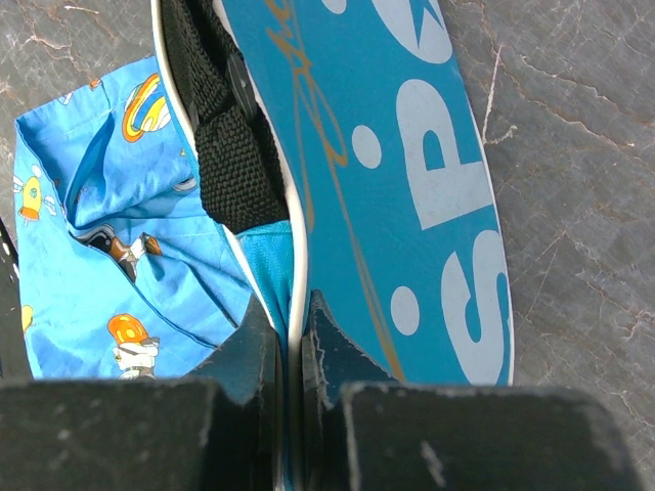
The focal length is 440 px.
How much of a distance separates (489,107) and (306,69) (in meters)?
0.186

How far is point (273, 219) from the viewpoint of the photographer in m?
0.103

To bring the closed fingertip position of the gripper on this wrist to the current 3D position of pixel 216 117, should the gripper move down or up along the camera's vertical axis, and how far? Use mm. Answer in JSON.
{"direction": "up", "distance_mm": 48}

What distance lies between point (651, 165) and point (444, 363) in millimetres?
199

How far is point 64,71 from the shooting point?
1.157 feet

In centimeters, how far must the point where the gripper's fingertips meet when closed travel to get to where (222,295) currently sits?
17.3

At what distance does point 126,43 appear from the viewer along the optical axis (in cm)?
34.3

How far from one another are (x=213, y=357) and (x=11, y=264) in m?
0.381

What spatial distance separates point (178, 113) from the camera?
0.109 meters

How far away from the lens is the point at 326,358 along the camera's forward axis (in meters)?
0.086

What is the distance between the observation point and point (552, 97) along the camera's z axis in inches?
11.54

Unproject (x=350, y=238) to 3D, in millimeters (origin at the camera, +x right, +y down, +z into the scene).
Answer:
(8, -2, 158)

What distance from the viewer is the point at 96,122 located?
34.2 cm

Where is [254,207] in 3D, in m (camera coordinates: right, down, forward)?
(-0.017, -0.009, 0.102)

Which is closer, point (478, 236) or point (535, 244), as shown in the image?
point (478, 236)

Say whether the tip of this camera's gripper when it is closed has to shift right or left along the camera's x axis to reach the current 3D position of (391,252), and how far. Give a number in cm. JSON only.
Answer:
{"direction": "right", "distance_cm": 3.7}

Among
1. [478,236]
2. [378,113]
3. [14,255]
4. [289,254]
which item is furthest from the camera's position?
[14,255]

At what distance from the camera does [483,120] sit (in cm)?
30.1

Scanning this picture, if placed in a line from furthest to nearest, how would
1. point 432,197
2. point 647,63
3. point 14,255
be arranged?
point 14,255, point 647,63, point 432,197

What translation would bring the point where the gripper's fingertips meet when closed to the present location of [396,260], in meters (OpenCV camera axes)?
(0.040, -0.011, 0.032)

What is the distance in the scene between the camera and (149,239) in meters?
0.318

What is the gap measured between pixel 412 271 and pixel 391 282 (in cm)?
1.9

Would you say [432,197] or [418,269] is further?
[432,197]

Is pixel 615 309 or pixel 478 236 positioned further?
pixel 615 309

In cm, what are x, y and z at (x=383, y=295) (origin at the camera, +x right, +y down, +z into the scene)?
(2.1, 1.9, 16.9)

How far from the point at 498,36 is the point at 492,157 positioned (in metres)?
0.079

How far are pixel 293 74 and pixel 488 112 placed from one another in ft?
0.643
